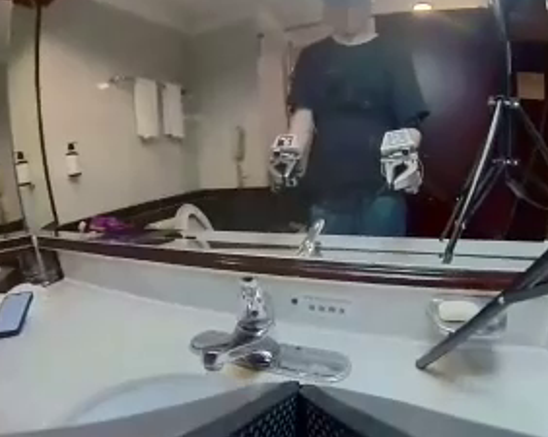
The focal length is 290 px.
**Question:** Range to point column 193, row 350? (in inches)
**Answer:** 18.1

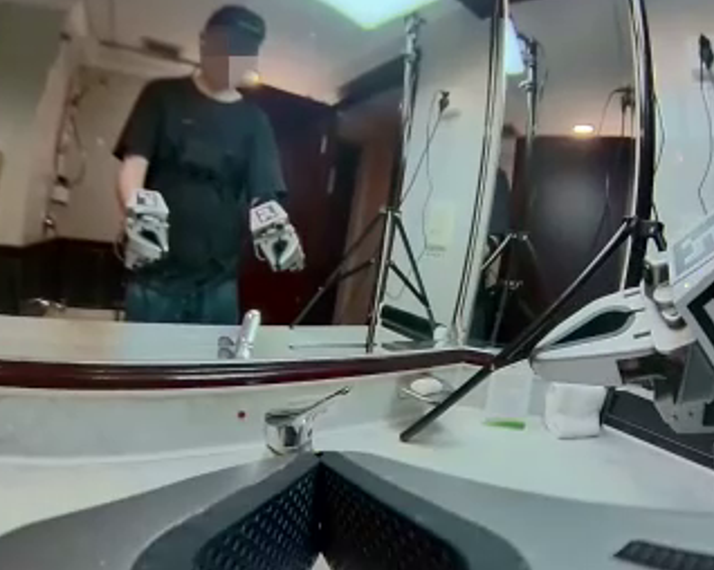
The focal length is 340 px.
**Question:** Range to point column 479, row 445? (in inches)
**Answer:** 22.1

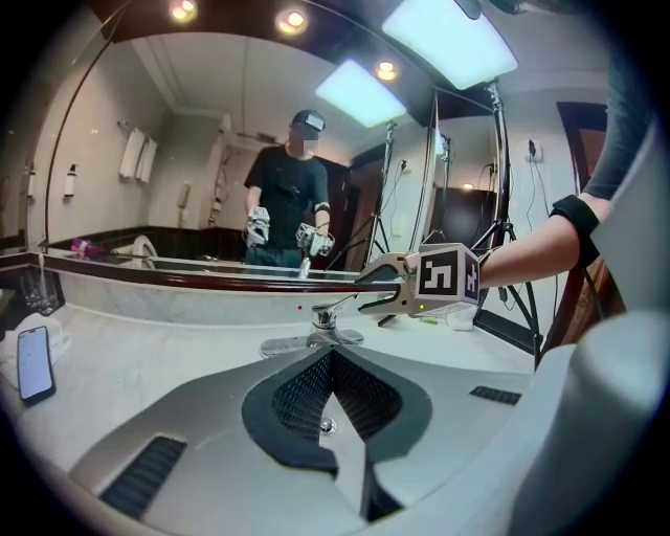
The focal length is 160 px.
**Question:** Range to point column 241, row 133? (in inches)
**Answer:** 52.0

